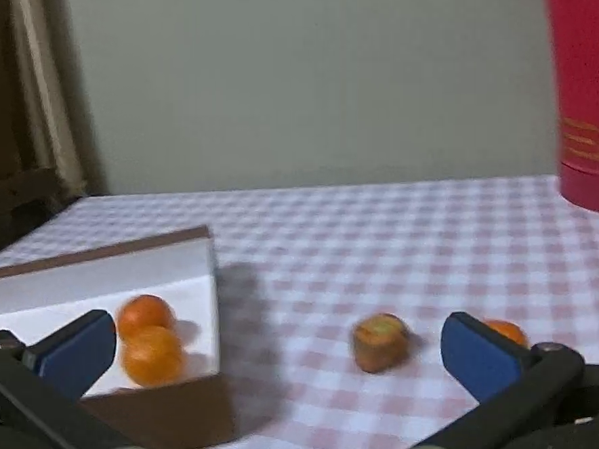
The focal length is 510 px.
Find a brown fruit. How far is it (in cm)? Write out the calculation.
Position in the image: (381, 341)
Endpoints: (352, 353), (410, 331)
Size in pixels = sqrt((410 - 352)**2 + (353 - 331)**2) = 62 px
Actual size ~ 3.5 cm
Distance = focal length * actual size / size in pixels = 510 * 3.5 / 62 = 28.8 cm
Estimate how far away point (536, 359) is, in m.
0.086
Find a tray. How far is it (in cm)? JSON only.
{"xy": [89, 272], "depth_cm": 40.9}
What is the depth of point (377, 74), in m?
0.571
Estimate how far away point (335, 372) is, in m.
0.275
